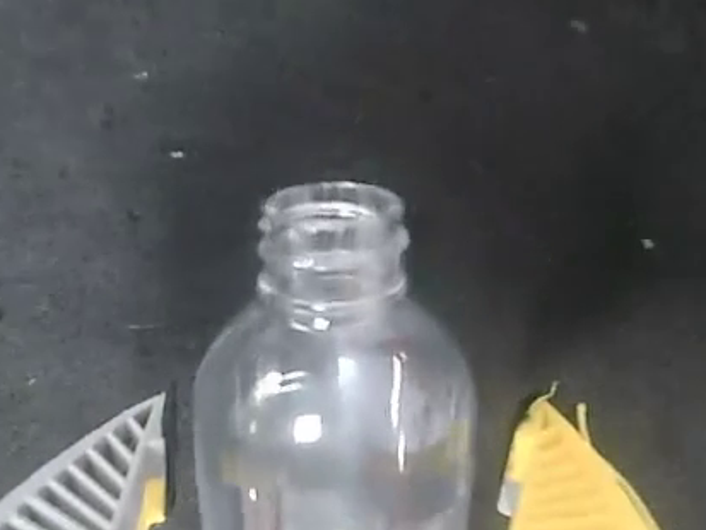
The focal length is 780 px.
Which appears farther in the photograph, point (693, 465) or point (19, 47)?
point (693, 465)

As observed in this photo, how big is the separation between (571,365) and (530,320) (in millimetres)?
12

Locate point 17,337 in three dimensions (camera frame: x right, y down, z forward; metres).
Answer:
(-0.055, 0.012, 0.122)

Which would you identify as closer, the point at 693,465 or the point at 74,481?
the point at 74,481

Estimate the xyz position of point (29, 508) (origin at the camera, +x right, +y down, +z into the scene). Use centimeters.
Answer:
(-4.1, 3.1, 9.4)

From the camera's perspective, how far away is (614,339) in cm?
13.7

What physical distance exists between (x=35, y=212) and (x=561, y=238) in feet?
0.271

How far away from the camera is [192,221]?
119 mm

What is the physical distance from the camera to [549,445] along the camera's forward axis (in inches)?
4.75

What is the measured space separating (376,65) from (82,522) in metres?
0.074

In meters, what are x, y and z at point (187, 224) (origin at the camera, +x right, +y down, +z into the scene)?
(-0.026, -0.006, 0.119)

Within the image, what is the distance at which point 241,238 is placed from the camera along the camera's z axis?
121mm

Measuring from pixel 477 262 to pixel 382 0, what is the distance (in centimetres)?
4.3

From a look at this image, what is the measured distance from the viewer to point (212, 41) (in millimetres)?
110

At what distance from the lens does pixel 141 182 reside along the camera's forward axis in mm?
115

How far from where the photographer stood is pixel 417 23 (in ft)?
0.370

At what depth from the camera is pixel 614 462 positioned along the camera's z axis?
0.481 ft

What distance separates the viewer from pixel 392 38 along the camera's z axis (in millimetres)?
113

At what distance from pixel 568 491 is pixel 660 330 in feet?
0.134

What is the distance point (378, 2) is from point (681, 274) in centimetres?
6.6
